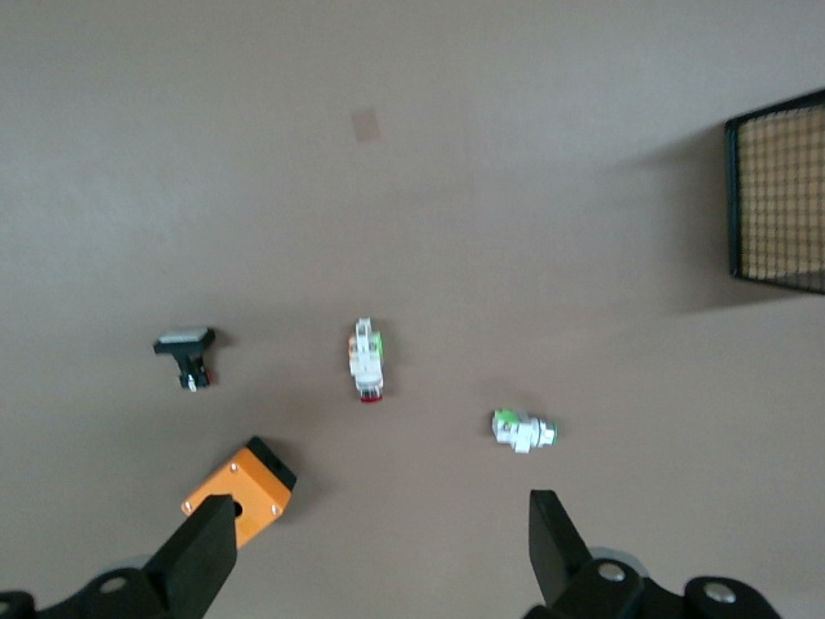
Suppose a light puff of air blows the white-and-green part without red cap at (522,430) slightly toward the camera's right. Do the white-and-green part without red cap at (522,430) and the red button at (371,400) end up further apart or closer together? further apart
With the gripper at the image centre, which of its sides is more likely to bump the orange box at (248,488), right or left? left
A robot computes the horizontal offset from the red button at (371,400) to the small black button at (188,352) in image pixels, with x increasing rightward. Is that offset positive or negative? negative
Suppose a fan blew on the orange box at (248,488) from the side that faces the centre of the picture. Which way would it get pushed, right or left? left
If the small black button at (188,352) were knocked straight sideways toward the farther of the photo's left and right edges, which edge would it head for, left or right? right
